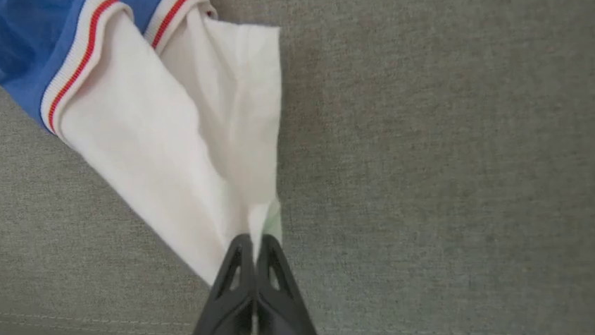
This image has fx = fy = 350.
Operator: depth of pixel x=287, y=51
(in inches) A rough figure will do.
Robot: 6 in.
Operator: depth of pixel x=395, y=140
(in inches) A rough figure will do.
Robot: 6 in.
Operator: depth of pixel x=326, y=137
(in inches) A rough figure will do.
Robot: 6 in.
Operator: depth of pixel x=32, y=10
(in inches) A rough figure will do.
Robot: 6 in.
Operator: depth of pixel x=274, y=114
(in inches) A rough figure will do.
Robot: 5 in.
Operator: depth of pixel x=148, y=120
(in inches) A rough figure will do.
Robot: 5 in.
